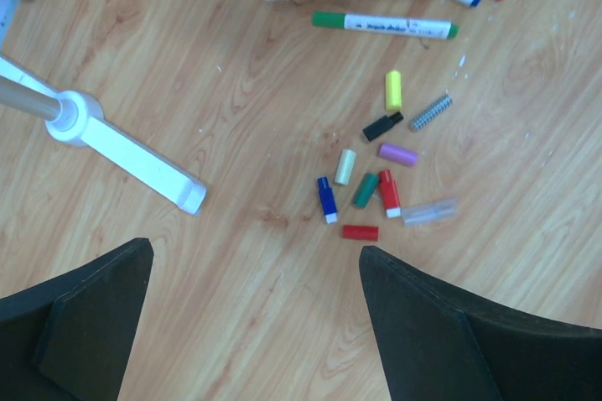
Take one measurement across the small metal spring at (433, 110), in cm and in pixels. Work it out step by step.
Actual size ≈ 3.8 cm
Edges: (411, 128), (450, 97)
Size in pixels = √((450 − 411)² + (128 − 97)²) = 50 px
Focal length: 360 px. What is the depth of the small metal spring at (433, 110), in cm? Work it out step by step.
Depth = focal length × actual size ÷ size in pixels = 360 × 3.8 ÷ 50 = 27.4 cm
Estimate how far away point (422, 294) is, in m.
0.092
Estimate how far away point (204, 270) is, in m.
0.369
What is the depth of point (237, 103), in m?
0.358
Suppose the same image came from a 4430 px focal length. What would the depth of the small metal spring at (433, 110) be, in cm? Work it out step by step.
Depth = focal length × actual size ÷ size in pixels = 4430 × 3.8 ÷ 50 = 336.7 cm
